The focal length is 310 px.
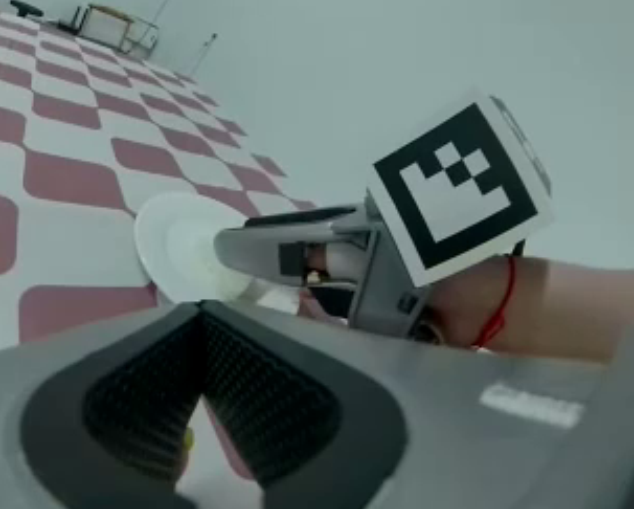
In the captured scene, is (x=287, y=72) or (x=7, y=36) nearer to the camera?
(x=7, y=36)

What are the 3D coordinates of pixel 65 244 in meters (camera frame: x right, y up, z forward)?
(-0.157, -0.003, 0.164)

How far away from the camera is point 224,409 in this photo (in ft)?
0.344

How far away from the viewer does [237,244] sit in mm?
210

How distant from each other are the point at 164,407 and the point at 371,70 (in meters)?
1.437

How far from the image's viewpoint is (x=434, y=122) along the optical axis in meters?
0.138

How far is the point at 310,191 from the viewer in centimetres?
145.4

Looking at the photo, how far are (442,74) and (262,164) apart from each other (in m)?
0.964

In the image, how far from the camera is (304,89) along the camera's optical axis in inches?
55.75

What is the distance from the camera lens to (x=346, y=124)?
1.335 m

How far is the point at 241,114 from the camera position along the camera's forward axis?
163.3cm

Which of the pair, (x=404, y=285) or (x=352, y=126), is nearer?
(x=404, y=285)

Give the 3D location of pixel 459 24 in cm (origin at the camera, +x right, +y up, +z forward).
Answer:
(61.2, 79.5, 104.3)

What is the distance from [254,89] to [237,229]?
1.635m

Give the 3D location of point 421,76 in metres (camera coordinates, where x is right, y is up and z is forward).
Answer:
(0.447, 0.642, 1.154)

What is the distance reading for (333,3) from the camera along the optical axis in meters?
1.274

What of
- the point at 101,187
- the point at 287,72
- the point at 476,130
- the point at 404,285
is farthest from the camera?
the point at 287,72

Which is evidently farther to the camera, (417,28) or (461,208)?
(417,28)

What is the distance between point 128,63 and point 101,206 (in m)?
0.526

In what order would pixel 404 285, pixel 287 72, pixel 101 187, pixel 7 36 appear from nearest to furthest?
pixel 404 285, pixel 101 187, pixel 7 36, pixel 287 72

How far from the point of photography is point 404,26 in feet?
3.754

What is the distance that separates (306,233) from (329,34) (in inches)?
59.44

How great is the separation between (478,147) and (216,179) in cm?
31.3
